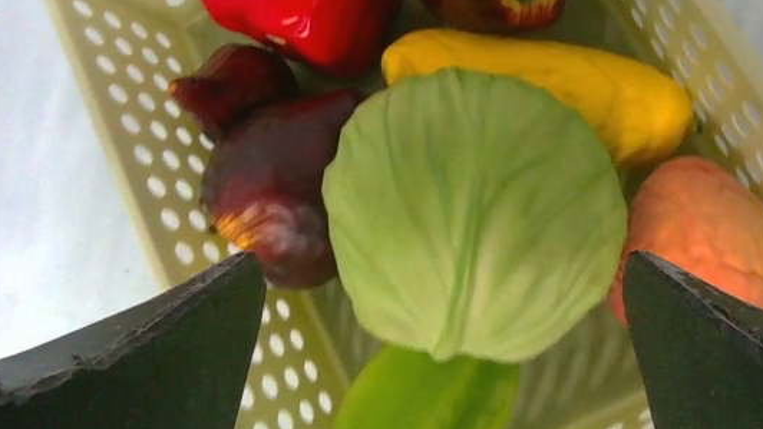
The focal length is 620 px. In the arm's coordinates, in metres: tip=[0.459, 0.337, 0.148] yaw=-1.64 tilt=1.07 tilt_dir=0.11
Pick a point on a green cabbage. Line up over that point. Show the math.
Green cabbage: at (475, 200)
Where the gripper would land: (467, 269)
Gap right in the image ≈ 0.004 m
Gap up in the image ≈ 0.018 m
Image right, in the arm's axes = (cos(yaw), sin(yaw)) = (cos(-1.64), sin(-1.64)) = (-0.069, -0.998)
Image up, in the arm's axes = (-sin(yaw), cos(yaw)) = (0.998, -0.069)
Move = gap right · image right + gap up · image up = 0.004 · (-0.069, -0.998) + 0.018 · (0.998, -0.069) = (0.018, -0.005) m
Target = tip + move = (0.459, 0.337) + (0.018, -0.005) = (0.477, 0.332) m
Distance to move = √(0.018² + (-0.005)²) = 0.019 m
Lined up to begin with (within 0.02 m)? 0.019 < 0.02, so yes
